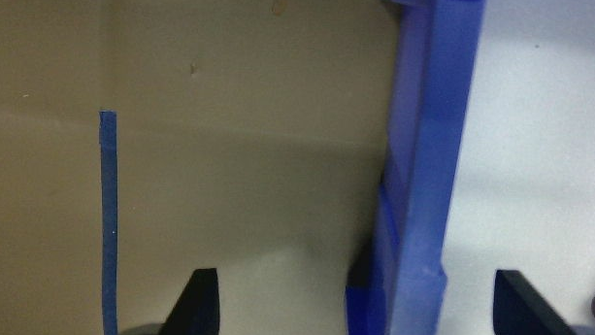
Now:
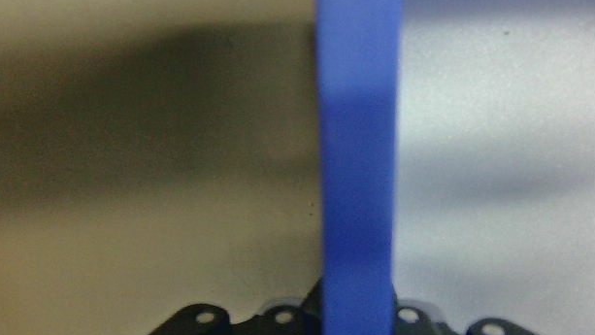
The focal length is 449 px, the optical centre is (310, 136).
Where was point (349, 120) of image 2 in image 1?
moved
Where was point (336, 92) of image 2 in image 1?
moved
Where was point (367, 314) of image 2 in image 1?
moved
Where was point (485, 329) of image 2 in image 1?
on the gripper
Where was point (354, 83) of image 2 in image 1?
moved
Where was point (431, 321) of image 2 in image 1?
on the gripper
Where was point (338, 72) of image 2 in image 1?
moved
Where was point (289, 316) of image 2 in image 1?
on the gripper
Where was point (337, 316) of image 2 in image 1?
moved
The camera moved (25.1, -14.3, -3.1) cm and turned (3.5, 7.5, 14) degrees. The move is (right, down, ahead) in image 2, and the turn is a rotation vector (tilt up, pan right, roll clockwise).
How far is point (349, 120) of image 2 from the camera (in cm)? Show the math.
Same point in image 1: it moved, so can't triangulate
Depth ≈ 8.9 cm
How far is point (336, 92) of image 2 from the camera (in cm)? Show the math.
Same point in image 1: it moved, so can't triangulate
Depth ≈ 8.7 cm
